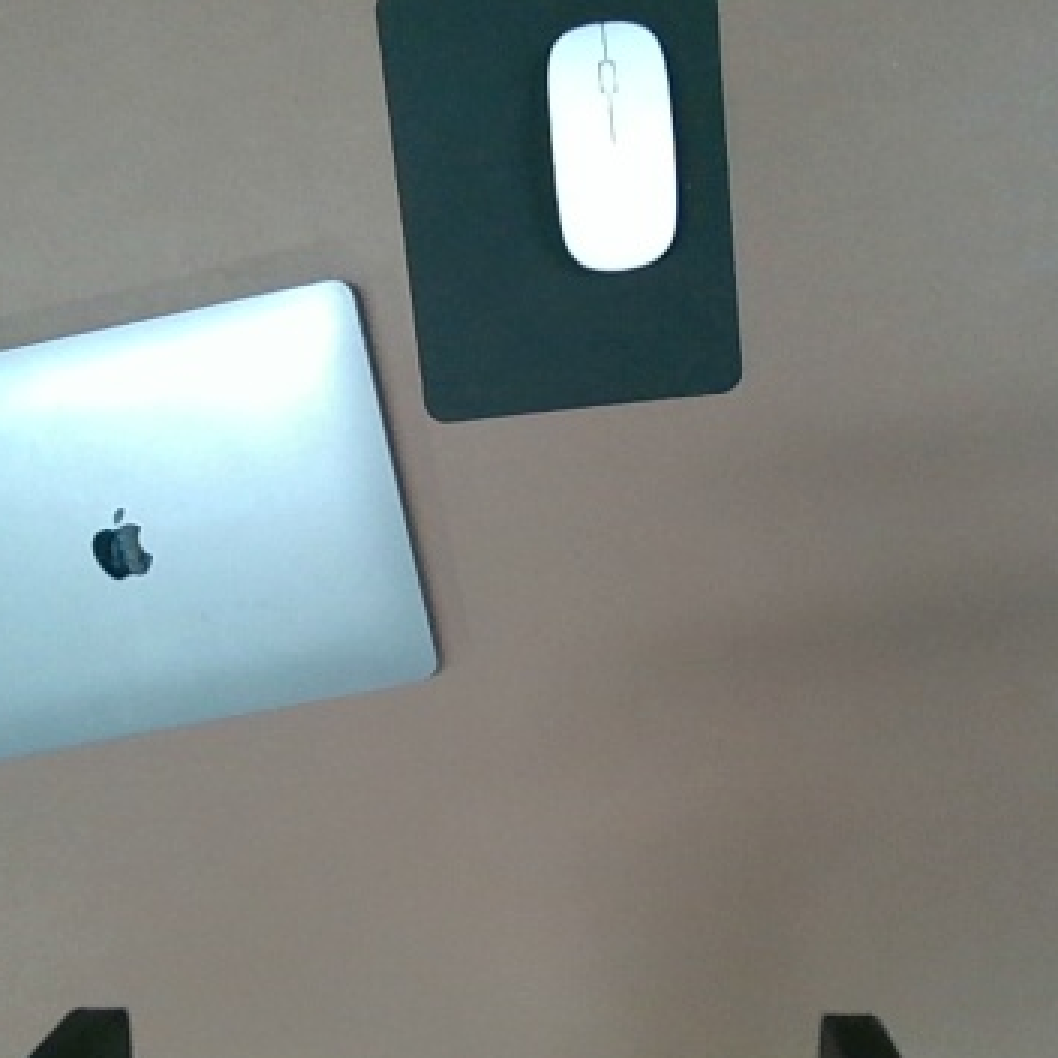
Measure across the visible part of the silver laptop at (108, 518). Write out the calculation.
Physical span ≈ 21.0 cm
Edges: (69, 336), (154, 727)
Span in the image = √((154 − 69)² + (727 − 336)²) = 400 px
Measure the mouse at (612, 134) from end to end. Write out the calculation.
Physical span ≈ 11.2 cm
Edges: (604, 21), (622, 267)
Span in the image = √((622 − 604)² + (267 − 21)²) = 247 px
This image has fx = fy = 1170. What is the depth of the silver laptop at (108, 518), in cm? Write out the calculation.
Depth = focal length × physical span / span in the image = 1170 × 21.0 / 400 = 61.4 cm
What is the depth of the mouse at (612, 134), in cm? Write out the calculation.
Depth = focal length × physical span / span in the image = 1170 × 11.2 / 247 = 53.1 cm
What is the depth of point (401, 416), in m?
0.605
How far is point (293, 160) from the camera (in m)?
0.574
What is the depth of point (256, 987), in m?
0.684
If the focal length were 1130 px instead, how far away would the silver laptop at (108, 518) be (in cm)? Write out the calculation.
Depth = focal length × physical span / span in the image = 1130 × 21.0 / 400 = 59.3 cm
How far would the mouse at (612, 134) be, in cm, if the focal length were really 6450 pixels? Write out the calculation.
Depth = focal length × physical span / span in the image = 6450 × 11.2 / 247 = 292.5 cm
